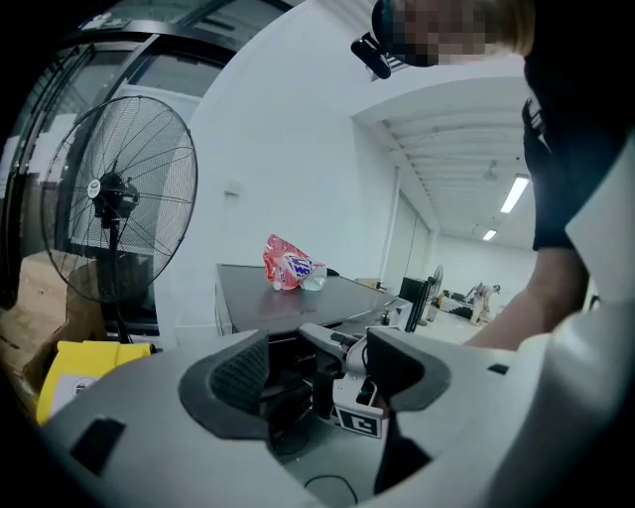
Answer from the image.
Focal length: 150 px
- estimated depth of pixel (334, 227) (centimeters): 133
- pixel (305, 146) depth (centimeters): 98
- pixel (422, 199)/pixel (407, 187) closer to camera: pixel (407, 187)
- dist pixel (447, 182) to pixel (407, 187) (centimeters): 80
